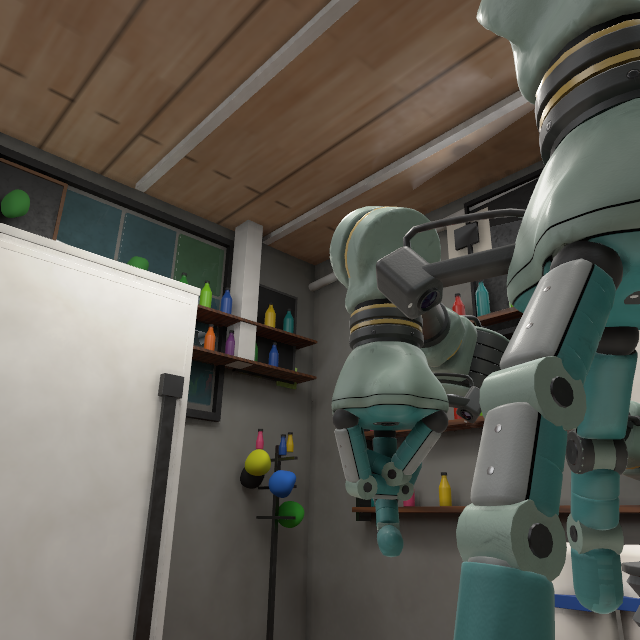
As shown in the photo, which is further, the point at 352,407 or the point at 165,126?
the point at 165,126

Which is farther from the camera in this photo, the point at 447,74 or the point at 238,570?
the point at 238,570

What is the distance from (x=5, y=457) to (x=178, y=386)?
28.71 inches

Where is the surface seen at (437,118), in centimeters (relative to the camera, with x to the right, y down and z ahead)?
(61.8, -106.0, 286.5)

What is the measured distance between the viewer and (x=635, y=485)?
7.873ft

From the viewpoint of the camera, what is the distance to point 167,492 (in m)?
2.352

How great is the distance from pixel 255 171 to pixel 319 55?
973 millimetres

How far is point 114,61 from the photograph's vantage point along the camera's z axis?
8.371 feet

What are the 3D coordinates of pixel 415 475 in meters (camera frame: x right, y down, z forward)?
(0.073, 0.118, 0.415)

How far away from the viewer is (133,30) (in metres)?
2.387

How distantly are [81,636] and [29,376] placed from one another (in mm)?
978

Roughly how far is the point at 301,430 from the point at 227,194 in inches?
69.00

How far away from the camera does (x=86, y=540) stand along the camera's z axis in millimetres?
2086

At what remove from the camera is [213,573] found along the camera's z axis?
3258mm

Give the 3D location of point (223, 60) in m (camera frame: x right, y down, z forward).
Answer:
(-0.449, -1.207, 2.533)

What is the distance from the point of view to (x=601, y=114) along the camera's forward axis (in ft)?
0.587

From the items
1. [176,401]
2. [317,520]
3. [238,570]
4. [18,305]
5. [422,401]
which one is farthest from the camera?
[317,520]

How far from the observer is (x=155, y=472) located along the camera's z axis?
2.310 m

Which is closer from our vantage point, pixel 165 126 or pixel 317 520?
pixel 165 126

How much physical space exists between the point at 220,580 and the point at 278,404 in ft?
3.901

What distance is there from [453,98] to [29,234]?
6.778 feet

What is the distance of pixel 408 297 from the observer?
0.217 meters

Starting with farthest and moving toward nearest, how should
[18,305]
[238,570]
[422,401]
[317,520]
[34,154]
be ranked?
1. [317,520]
2. [238,570]
3. [34,154]
4. [18,305]
5. [422,401]
